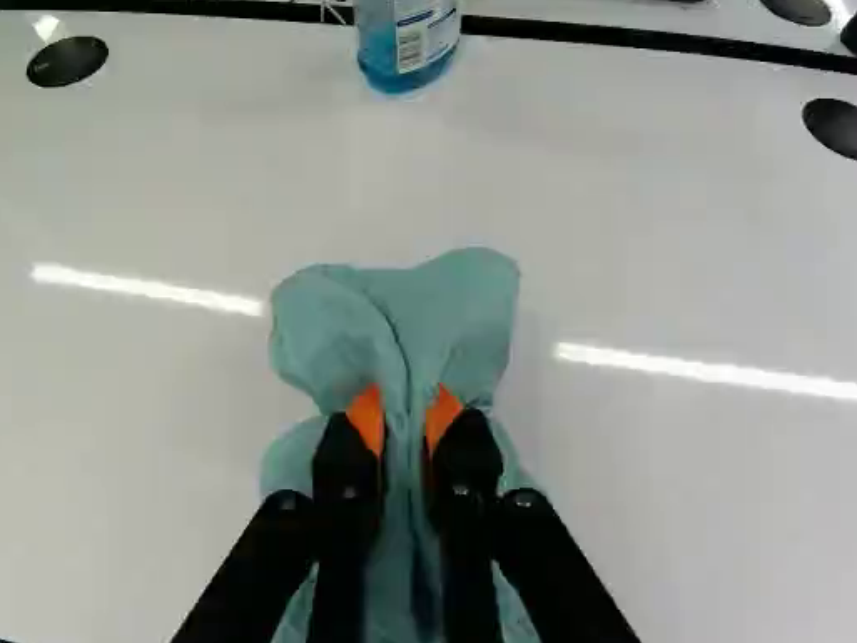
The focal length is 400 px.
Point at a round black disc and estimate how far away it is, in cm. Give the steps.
Position in the image: (69, 60)
Edge pixels: (28, 78), (106, 44)
Span in the image = √((106 − 28)² + (78 − 44)²) = 85 px
Physical span ≈ 9.1 cm
Distance = focal length × physical span ÷ span in the image = 400 × 9.1 ÷ 85 = 42.8 cm
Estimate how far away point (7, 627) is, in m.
0.222
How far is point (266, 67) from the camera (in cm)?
42.7
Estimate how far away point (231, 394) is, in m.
0.280
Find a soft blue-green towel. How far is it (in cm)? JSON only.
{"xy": [406, 331], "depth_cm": 16.0}
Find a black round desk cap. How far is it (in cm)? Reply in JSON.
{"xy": [796, 5], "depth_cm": 46.6}
